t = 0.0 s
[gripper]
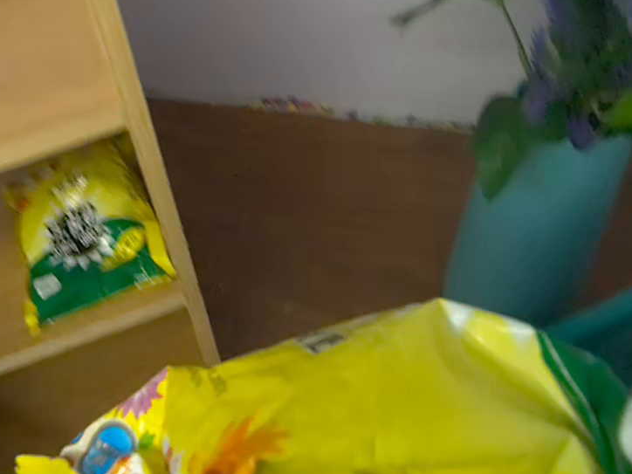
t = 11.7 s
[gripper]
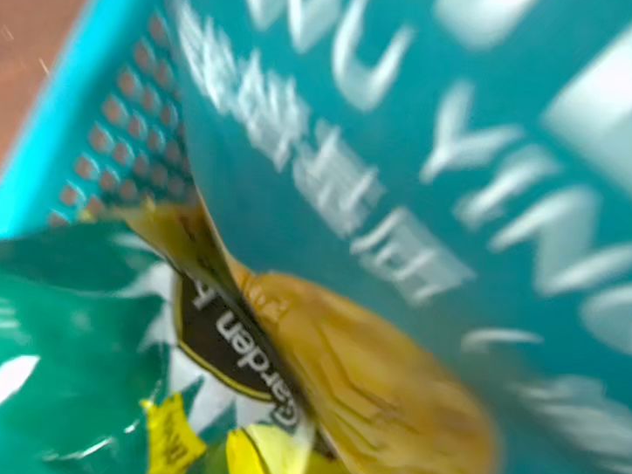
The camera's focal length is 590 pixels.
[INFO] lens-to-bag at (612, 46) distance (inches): 2.0
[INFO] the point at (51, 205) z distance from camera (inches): 6.6
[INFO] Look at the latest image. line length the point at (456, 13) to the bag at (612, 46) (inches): 0.5
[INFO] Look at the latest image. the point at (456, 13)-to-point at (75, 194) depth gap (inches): 4.6
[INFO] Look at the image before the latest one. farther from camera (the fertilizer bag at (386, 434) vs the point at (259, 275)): point at (259, 275)
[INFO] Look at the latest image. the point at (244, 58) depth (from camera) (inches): 3.0
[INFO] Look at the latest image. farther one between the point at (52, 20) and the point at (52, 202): point at (52, 20)
